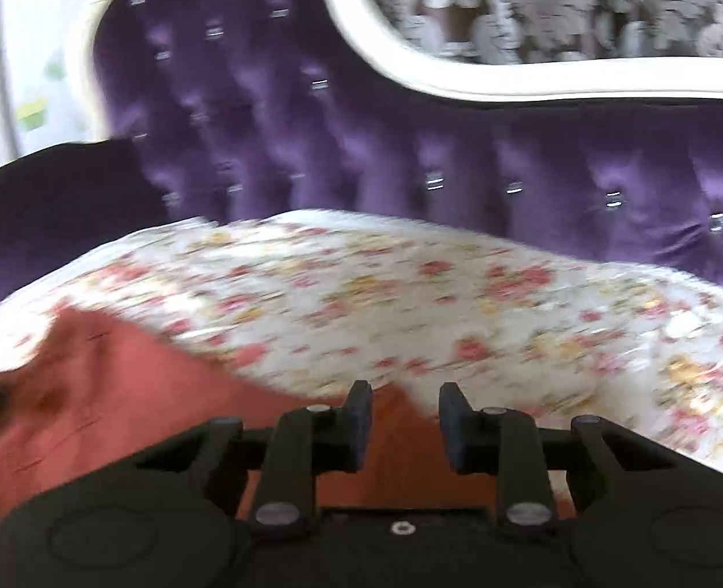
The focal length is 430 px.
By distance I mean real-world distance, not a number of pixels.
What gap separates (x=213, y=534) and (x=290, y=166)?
0.53m

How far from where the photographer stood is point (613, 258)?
325 millimetres

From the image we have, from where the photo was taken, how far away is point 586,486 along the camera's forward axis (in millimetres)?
67

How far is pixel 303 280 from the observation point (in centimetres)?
36.1

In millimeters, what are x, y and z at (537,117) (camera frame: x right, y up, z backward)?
(161, 165, -352)

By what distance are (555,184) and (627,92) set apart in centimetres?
11.3

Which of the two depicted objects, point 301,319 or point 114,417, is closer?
point 114,417

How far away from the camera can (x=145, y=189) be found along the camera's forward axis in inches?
23.43

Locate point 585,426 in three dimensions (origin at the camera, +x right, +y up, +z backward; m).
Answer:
(0.048, -0.029, -0.080)

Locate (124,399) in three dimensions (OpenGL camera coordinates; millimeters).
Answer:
(-155, -68, -242)

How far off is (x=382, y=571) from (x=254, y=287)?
1.083 feet

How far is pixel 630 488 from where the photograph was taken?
5.3 centimetres

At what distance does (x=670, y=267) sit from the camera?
28.6 centimetres

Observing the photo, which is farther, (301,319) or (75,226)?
(75,226)

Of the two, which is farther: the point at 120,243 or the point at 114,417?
the point at 120,243

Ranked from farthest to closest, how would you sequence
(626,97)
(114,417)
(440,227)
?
(440,227), (626,97), (114,417)

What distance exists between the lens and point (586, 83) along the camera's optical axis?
0.32 metres

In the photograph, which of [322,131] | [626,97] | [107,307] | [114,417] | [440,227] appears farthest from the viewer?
[322,131]

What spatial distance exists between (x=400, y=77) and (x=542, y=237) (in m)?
0.25

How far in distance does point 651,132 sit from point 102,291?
53.3cm

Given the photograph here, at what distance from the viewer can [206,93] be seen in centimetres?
54.2

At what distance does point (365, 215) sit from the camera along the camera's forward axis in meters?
0.50

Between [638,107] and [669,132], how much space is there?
0.04m
